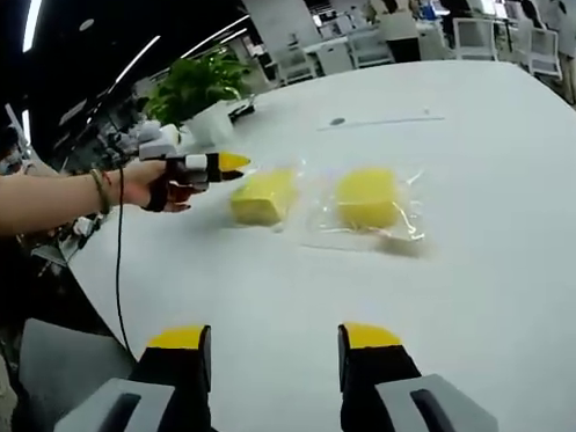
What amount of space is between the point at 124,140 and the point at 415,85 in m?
5.82

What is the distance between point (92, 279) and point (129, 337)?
33.3cm

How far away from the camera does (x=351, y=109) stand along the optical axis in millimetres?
573

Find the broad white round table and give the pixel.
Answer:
(504, 212)

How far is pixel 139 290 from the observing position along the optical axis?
1.208ft

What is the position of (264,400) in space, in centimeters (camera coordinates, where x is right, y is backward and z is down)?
(-1.9, -17.7, 16.8)

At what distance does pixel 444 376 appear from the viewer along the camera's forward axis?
13.4 centimetres

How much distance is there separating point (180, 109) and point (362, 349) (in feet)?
2.64

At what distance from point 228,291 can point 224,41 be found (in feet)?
19.11

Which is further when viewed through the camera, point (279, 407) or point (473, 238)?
point (473, 238)

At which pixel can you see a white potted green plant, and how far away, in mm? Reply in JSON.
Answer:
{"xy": [205, 101], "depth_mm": 684}

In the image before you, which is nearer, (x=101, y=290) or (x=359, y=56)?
(x=101, y=290)

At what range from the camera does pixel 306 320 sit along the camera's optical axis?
0.23m

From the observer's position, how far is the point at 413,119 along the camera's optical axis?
16.86 inches

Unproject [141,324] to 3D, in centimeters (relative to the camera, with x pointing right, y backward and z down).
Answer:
(-22.3, -30.1, 16.8)

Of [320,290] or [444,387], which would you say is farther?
[320,290]

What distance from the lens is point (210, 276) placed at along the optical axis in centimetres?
32.8

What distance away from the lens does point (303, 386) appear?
17.8 cm

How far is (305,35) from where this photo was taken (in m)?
4.26
